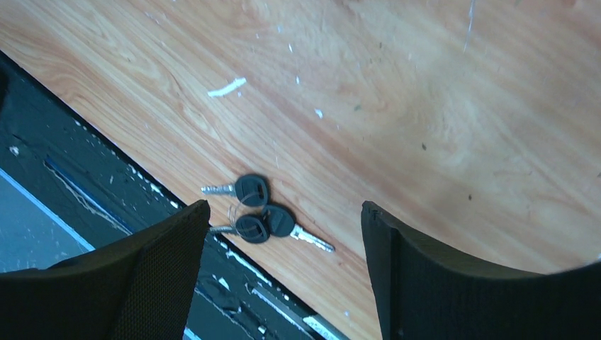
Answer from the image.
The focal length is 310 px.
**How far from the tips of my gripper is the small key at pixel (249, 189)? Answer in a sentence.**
The separation between the fingertips and the small key at pixel (249, 189) measures 9 centimeters.

